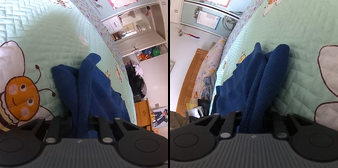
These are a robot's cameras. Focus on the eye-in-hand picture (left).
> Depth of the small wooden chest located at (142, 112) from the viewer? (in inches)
about 51.1 in
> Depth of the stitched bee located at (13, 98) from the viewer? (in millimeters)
about 77 mm
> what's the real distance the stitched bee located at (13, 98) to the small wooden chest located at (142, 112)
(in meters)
about 1.647 m
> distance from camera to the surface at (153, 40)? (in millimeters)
about 2030 mm
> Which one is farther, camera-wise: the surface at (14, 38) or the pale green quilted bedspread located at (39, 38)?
the pale green quilted bedspread located at (39, 38)
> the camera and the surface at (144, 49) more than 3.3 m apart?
no
